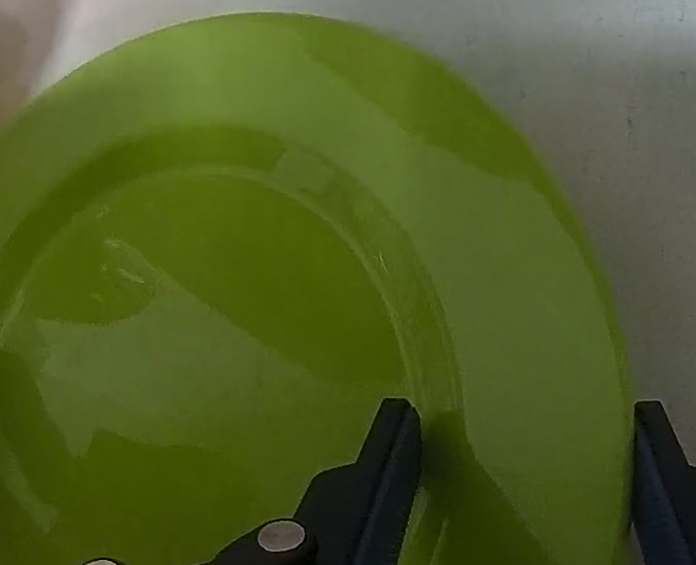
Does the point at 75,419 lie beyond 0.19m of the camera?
No.

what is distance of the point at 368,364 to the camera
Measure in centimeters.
13.1cm.

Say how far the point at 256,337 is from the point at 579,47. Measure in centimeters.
11.1cm.

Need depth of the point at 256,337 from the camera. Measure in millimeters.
143mm.

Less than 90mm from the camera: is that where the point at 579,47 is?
No.

